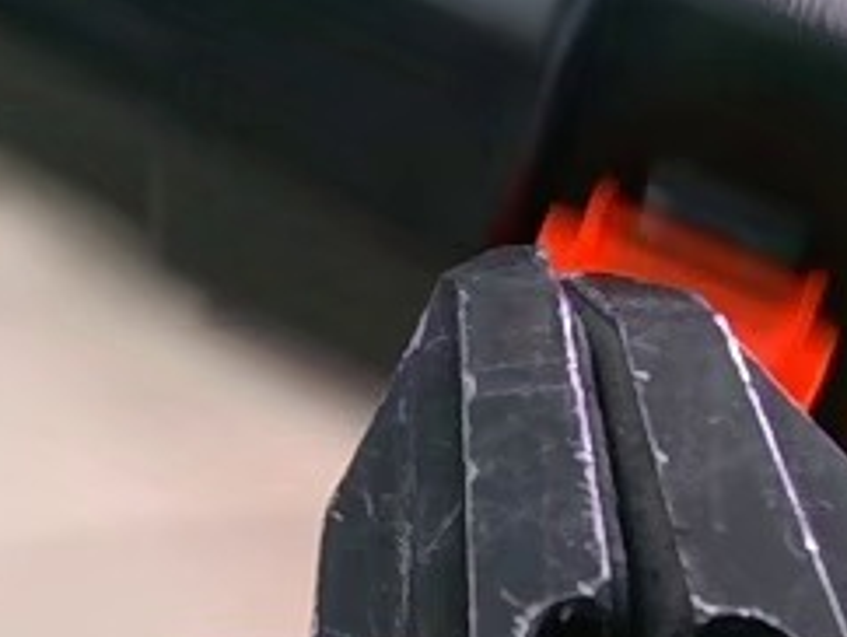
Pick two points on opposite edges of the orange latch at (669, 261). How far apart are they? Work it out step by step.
Real size ~ 2.8 cm
Edge pixels: (569, 206), (833, 352)
Size in the image = sqrt((833 - 569)**2 + (352 - 206)**2) = 302 px
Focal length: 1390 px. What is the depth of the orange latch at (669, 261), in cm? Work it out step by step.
Distance = focal length * real size / size in the image = 1390 * 2.8 / 302 = 12.9 cm
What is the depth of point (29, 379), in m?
0.145
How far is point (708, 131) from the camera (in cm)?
12.6
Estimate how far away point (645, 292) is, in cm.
8.6
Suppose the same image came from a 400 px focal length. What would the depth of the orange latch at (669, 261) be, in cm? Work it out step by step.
Distance = focal length * real size / size in the image = 400 * 2.8 / 302 = 3.7 cm
